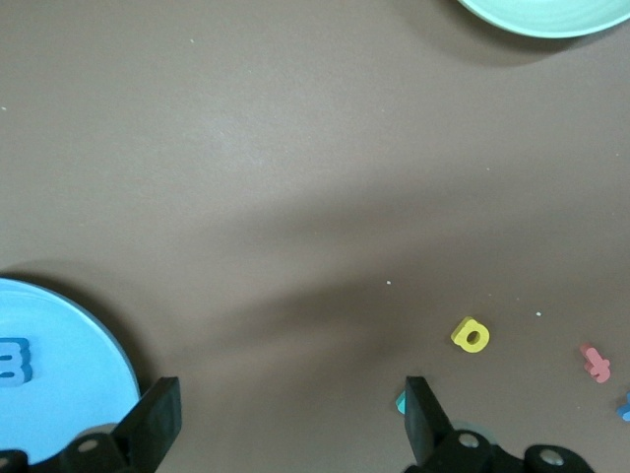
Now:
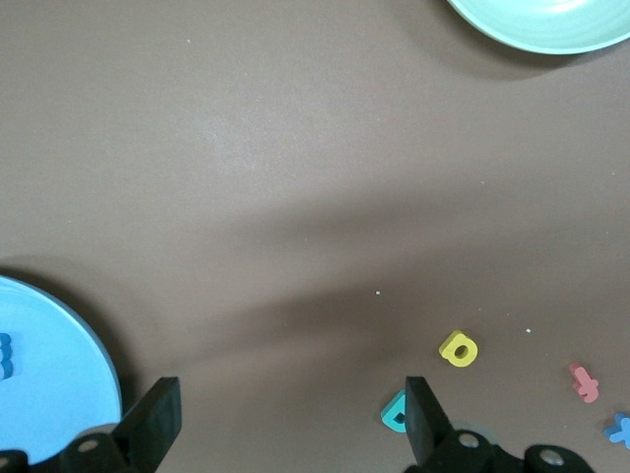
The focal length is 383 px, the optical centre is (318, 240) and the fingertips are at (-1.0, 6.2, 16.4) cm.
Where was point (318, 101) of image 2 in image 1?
[322, 95]
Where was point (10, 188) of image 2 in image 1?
[22, 194]
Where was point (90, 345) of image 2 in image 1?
[107, 346]
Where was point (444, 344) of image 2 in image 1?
[455, 331]
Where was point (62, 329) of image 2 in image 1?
[80, 331]
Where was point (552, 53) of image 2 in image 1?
[553, 37]
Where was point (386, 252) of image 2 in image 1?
[394, 243]
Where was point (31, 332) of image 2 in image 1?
[49, 335]
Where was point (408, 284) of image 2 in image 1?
[416, 273]
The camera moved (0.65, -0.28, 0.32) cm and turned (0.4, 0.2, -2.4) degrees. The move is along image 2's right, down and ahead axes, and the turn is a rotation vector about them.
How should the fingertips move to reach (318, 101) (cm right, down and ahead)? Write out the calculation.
In image 1: (322, 95)
Lens distortion: small
Corrected for the turn = (322, 95) rotated by (-0.4, -0.2, 2.4) degrees = (327, 98)
Shift in x = 327 - 318 = 9 px, too small to triangulate
Depth by eye ≈ 26.4 cm
Right of the camera = (x - centre x) * depth / focal length = (318 - 318) * 26.4 / 383 = 0.0 cm
Down from the camera = (y - centre y) * depth / focal length = (101 - 240) * 26.4 / 383 = -9.6 cm
Offset = (right, down, depth) - fingertips = (0.0, -9.6, 26.4) - (-1.0, 6.2, 16.4) = (1.0, -15.8, 10.0) cm
Is that point where the fingertips would close? no
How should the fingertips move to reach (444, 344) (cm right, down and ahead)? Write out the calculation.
In image 1: (455, 331)
Lens distortion: small
Corrected for the turn = (455, 331) rotated by (-0.4, -0.2, 2.4) degrees = (450, 339)
Shift in x = 450 - 444 = 6 px, too small to triangulate
Depth by eye ≈ 29.6 cm
Right of the camera = (x - centre x) * depth / focal length = (444 - 318) * 29.6 / 383 = 9.7 cm
Down from the camera = (y - centre y) * depth / focal length = (344 - 240) * 29.6 / 383 = 8.0 cm
Offset = (right, down, depth) - fingertips = (9.7, 8.0, 29.6) - (-1.0, 6.2, 16.4) = (10.7, 1.8, 13.2) cm
Is that point where the fingertips would close? no
